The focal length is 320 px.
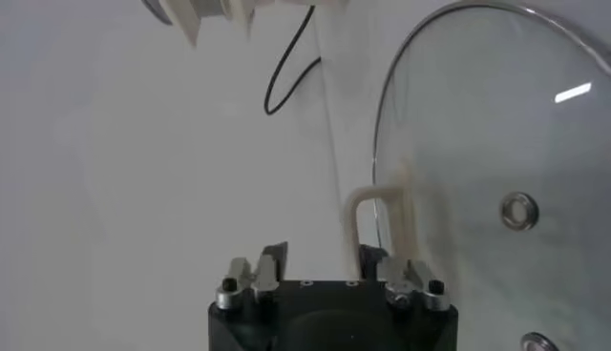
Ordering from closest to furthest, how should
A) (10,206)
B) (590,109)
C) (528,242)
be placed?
(590,109)
(528,242)
(10,206)

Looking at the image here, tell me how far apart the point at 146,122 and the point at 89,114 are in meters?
0.10

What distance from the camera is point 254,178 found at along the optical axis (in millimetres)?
592

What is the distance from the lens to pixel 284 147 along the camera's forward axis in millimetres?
602

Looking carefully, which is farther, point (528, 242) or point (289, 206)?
point (289, 206)

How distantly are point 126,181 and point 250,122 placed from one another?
0.817ft

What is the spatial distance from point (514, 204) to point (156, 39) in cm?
64.0

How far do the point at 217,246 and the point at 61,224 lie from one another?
27.5cm

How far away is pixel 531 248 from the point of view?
0.481 ft

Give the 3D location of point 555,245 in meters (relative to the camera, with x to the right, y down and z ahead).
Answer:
(0.107, 0.030, 0.134)

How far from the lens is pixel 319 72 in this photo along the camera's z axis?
2.036 feet

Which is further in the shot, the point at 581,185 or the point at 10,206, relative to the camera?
the point at 10,206

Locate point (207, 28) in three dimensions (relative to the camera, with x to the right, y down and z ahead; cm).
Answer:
(-19.1, -28.5, 59.9)

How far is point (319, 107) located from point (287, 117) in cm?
6.5

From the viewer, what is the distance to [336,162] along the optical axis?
586 millimetres

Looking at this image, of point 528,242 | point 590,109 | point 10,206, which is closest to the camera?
point 590,109

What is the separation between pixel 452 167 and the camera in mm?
196

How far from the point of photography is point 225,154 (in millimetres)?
590

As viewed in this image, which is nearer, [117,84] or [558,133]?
[558,133]

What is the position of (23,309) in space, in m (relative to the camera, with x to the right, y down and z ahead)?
(-0.487, 0.228, 0.535)

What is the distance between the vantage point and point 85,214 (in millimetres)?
555

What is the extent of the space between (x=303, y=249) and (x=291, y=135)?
21.6cm

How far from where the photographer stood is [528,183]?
14.4 centimetres
